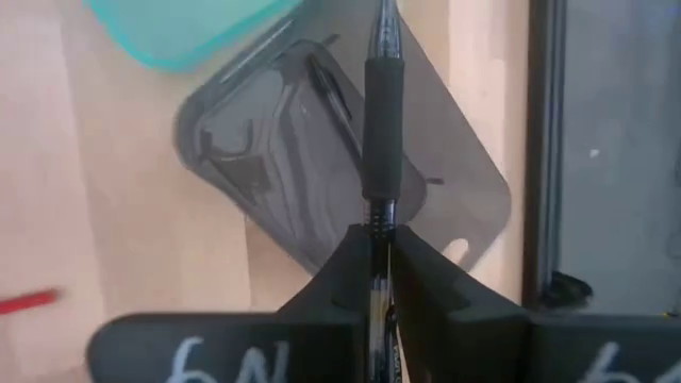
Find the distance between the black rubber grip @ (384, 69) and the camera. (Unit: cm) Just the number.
9.5
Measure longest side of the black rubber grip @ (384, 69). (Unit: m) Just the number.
0.038
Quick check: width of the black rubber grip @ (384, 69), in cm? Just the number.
1.0
